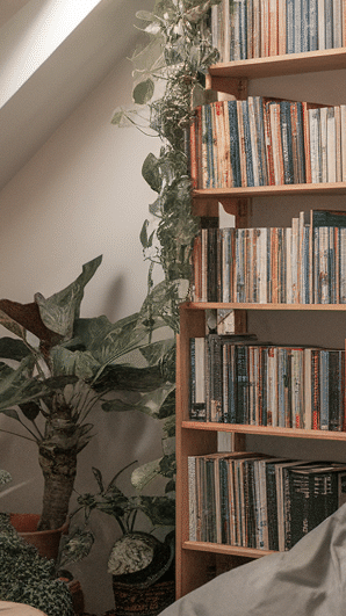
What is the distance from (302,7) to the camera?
12.4 feet

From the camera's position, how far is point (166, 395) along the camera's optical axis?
4.11 m

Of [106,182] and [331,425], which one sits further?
[106,182]

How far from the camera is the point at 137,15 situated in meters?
4.09

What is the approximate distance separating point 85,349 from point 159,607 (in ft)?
2.84

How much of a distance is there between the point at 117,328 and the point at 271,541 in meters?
0.87

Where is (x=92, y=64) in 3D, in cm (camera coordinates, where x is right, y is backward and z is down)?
(-28, -447, -84)

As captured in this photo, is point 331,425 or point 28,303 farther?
point 28,303

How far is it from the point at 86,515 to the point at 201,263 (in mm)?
955

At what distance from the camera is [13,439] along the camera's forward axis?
479 centimetres

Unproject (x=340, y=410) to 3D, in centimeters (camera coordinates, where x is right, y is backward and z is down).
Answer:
(48, -369, 29)

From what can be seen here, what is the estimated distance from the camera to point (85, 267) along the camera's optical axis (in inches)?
170

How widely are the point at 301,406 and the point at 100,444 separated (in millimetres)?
1054

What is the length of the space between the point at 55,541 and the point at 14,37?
5.49 feet

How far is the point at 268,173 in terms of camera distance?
385 centimetres

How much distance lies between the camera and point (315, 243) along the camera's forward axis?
374cm

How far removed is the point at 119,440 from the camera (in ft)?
14.9

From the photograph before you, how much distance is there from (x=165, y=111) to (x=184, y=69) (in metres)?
0.14

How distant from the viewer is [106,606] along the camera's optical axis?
4.57 m

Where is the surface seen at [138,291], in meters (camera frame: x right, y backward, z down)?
(-0.12, -4.48, -0.06)
